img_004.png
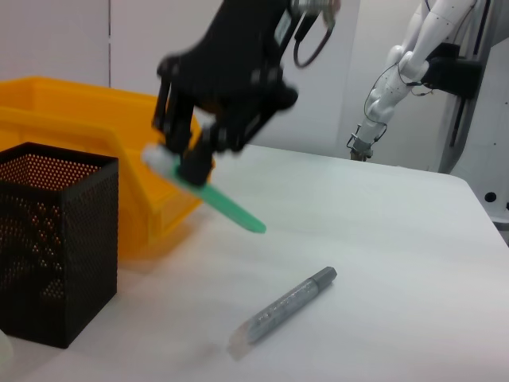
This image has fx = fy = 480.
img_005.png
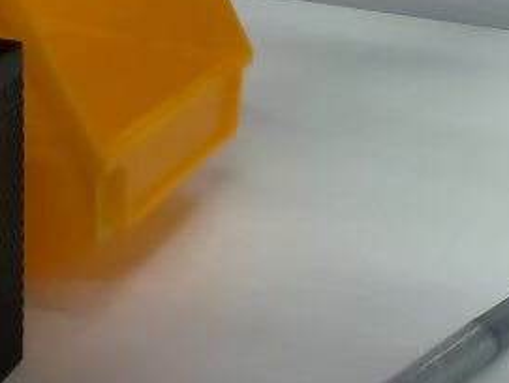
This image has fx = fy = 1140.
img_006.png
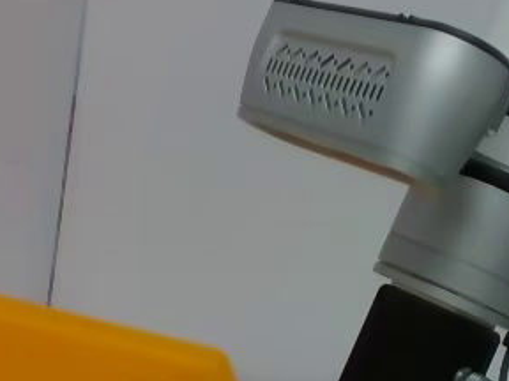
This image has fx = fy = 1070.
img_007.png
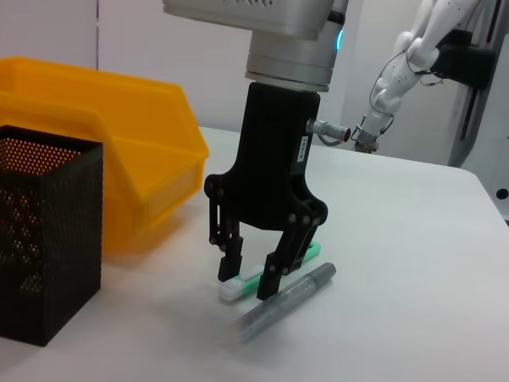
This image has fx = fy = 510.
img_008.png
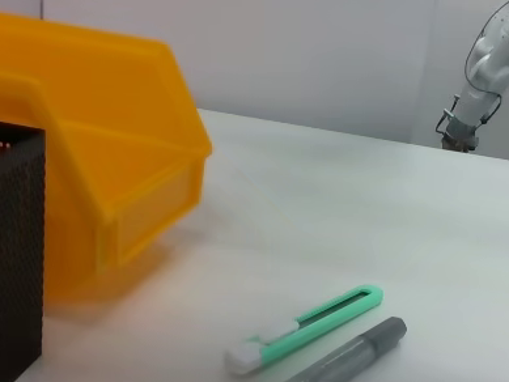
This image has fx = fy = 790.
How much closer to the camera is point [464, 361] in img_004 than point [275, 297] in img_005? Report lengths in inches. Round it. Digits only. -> 4
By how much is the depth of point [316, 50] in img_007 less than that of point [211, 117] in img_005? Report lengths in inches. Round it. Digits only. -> 8
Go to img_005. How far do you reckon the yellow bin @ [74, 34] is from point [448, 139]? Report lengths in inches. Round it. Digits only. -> 8
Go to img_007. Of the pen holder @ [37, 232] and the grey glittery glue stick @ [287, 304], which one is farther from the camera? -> grey glittery glue stick
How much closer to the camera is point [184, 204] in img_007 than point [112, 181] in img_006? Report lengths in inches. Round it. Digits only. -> 14
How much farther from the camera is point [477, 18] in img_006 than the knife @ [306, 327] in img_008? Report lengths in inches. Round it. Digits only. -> 16
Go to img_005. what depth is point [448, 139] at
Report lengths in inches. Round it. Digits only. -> 23
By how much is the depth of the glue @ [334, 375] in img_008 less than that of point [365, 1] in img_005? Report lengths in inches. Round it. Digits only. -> 19
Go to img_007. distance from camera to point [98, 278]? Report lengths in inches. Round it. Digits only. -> 14
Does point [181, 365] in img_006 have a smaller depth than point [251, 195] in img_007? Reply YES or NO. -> NO
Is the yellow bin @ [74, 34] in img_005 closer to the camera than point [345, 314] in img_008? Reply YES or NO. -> NO
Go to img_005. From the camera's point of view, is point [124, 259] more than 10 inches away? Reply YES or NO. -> YES
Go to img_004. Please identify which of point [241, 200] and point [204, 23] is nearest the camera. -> point [241, 200]
